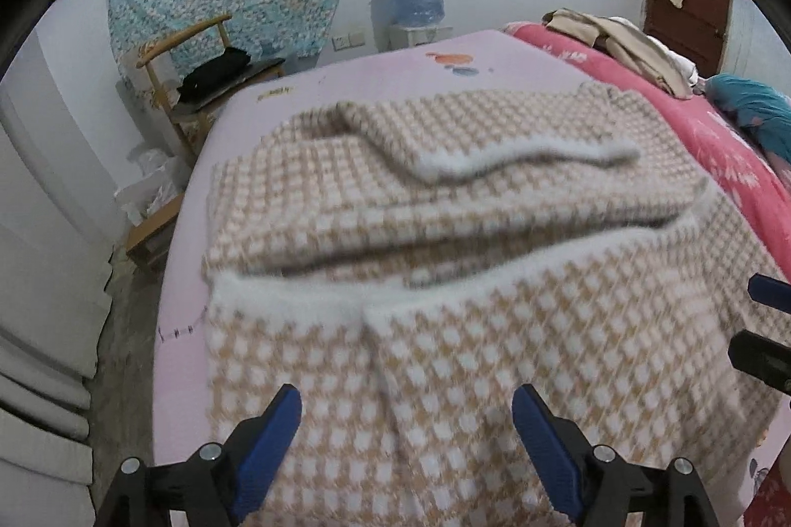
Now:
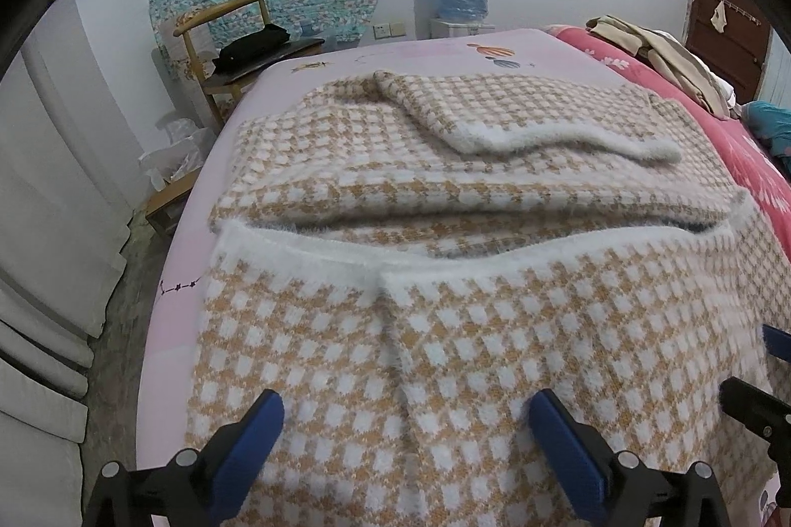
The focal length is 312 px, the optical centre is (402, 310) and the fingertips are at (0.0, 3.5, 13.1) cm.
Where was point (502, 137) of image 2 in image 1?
[463, 162]
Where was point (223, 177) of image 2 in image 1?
[205, 222]
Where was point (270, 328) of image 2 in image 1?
[272, 368]
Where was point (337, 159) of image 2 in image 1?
[312, 201]
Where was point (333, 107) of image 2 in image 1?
[302, 145]
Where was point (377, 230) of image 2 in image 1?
[356, 266]
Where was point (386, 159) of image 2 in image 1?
[357, 196]
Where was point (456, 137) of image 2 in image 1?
[419, 168]
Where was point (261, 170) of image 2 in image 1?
[241, 218]
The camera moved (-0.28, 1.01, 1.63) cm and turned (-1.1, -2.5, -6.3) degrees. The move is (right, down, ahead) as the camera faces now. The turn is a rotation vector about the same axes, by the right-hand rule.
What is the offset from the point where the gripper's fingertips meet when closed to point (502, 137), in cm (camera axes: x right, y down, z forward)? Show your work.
Same point in image 1: (463, 162)
Lens distortion: too large to triangulate
Depth ≈ 14.7 cm
Right of the camera ≈ 5.5 cm
Down from the camera ≈ -9.6 cm
Offset = (right, down, depth) − fingertips = (5.5, -9.6, 14.7) − (0.0, 3.5, 13.1) = (5.5, -13.1, 1.6) cm
Between the fingers? no
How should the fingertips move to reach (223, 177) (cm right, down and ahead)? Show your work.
Same point in image 1: (205, 222)
Lens distortion: too large to triangulate
Depth ≈ 21.7 cm
Right of the camera ≈ -15.4 cm
Down from the camera ≈ -11.4 cm
Offset = (right, down, depth) − fingertips = (-15.4, -11.4, 21.7) − (0.0, 3.5, 13.1) = (-15.4, -14.9, 8.6) cm
Between the fingers? no
